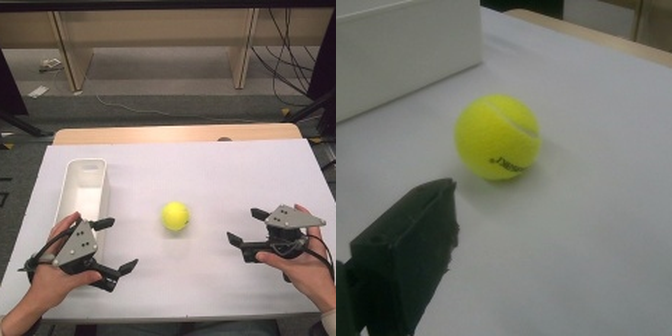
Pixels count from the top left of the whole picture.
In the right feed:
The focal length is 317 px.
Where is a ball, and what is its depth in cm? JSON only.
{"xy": [498, 139], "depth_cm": 22.1}
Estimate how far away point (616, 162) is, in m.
0.283
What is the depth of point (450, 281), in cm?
20.0
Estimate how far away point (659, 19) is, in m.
1.754
